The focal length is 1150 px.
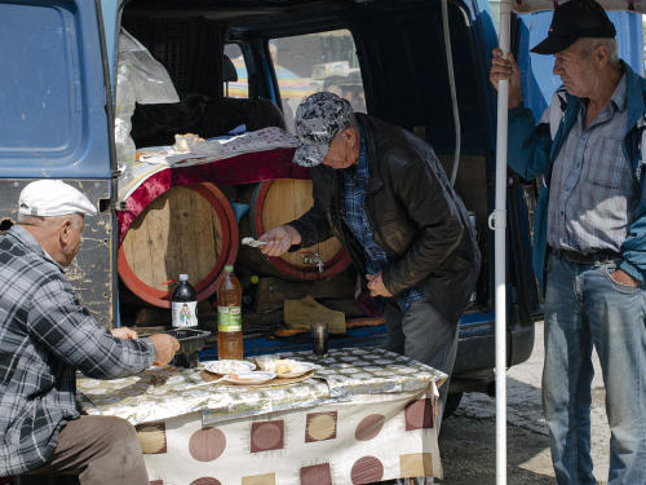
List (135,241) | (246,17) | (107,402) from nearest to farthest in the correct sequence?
(107,402) → (135,241) → (246,17)

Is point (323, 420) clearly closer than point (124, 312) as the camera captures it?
Yes

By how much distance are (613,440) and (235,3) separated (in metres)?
2.74

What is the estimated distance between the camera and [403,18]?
5.84 meters

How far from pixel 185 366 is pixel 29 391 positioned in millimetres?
864

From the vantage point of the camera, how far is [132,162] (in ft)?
16.0

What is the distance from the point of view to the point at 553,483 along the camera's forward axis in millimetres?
5189

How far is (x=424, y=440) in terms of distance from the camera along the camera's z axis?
4.55m

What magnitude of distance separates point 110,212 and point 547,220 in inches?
67.9

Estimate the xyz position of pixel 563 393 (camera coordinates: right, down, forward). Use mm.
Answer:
(952, 597, 4506)

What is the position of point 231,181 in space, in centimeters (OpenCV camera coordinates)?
(-41, -27, 519)

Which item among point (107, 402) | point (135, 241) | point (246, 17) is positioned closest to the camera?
point (107, 402)

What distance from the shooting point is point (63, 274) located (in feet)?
12.8

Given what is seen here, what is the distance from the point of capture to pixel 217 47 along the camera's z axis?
22.6ft

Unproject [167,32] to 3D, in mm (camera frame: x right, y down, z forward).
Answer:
(-883, -1190, 6535)

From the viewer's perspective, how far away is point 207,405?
412cm

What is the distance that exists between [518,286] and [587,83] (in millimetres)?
1305

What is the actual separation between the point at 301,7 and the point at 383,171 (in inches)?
69.8

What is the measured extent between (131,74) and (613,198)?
2.21m

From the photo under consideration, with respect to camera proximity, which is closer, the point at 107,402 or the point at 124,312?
the point at 107,402

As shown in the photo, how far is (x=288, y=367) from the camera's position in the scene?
14.6 feet

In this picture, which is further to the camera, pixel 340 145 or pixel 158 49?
pixel 158 49

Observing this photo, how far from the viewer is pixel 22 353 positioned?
12.5ft
